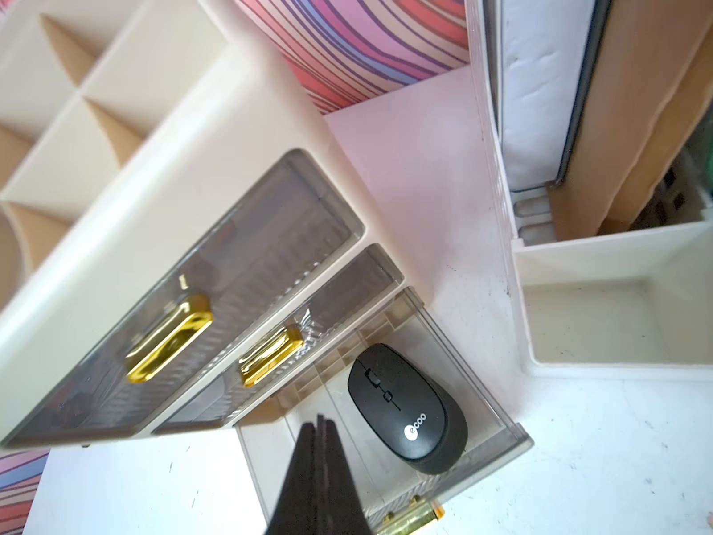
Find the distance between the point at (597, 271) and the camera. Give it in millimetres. Somewhere near 217 mm.
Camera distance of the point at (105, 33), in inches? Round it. It's about 5 in away.
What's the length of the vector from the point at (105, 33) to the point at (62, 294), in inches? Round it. Best guess: 4 in.
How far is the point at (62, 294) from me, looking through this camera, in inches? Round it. Estimated at 4 in.
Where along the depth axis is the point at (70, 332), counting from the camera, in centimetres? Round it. I'd say 11 cm.
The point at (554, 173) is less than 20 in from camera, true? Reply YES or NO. YES
